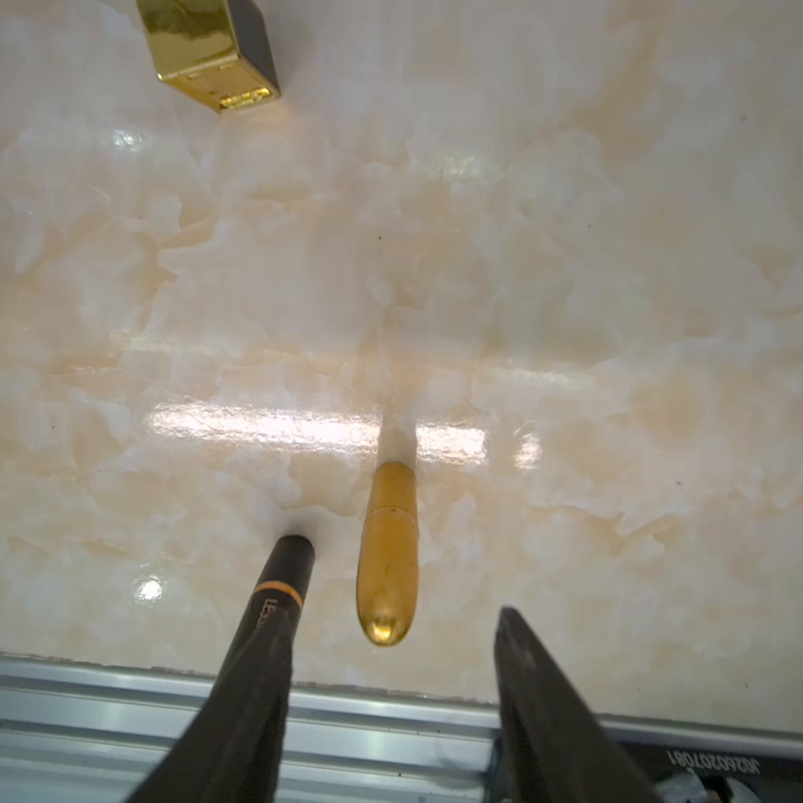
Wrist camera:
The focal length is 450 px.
gripper axis vs the black tube: inside 50mm? Answer yes or no.
Answer:
No
